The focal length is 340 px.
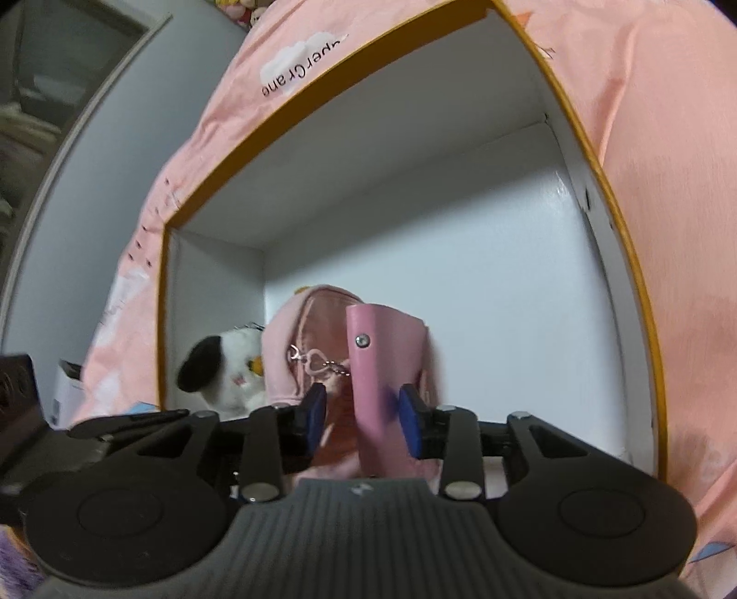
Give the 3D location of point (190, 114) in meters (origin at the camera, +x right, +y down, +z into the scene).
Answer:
(-0.882, -0.987, 1.387)

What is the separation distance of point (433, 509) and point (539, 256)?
0.176 metres

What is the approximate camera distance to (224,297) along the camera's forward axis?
0.304 m

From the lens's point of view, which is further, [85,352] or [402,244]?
[85,352]

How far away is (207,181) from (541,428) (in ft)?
0.816

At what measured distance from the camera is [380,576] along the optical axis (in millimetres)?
35

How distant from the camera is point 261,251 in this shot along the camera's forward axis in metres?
0.348

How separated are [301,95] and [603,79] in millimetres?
201

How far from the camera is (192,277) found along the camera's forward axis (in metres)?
0.280

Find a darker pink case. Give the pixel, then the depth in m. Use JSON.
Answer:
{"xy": [382, 368], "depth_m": 0.149}

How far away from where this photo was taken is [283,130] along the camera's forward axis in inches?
7.30

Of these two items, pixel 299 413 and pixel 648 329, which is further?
pixel 299 413

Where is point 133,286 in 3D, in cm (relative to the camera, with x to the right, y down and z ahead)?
(-41.6, -3.9, 52.3)

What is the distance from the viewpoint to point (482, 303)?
0.203 m

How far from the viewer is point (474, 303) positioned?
0.206 m

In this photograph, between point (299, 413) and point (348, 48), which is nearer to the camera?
point (299, 413)

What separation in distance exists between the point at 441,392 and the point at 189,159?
0.603 metres

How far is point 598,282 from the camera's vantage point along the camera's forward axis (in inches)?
6.34
